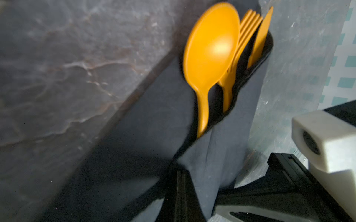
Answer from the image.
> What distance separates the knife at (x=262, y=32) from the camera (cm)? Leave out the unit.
10.0
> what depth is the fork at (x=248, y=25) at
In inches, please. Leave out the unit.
3.6
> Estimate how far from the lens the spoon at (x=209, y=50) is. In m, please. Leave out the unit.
0.072
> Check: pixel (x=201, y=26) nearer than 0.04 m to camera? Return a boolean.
False
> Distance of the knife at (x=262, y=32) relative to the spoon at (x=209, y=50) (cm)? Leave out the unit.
6.2
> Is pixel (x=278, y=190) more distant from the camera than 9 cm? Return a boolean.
True
